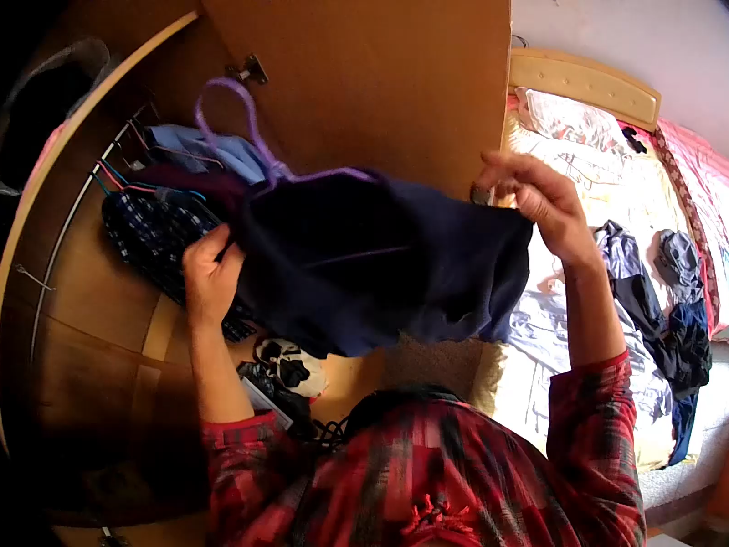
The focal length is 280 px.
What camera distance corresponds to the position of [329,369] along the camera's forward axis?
4.221 ft

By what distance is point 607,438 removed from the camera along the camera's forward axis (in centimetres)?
16.3

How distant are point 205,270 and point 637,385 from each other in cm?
121.9

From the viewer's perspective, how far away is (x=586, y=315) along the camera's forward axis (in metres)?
0.22

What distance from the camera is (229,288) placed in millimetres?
252

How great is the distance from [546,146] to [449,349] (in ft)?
3.96

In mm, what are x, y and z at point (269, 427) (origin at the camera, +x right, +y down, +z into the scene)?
(-139, 214, 334)

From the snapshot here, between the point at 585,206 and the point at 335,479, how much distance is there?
1401 mm

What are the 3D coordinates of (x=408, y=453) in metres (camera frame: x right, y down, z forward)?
(0.044, 0.200, 0.261)

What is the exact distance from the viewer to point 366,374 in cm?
127.6

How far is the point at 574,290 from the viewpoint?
0.757 ft

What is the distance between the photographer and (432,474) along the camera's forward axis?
219 mm

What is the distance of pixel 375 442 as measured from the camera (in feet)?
0.96

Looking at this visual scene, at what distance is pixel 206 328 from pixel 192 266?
0.06 meters

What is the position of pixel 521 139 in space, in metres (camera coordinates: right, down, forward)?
(0.817, -0.725, 1.193)

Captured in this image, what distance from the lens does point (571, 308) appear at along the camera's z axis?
0.25 meters

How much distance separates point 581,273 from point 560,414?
193 mm
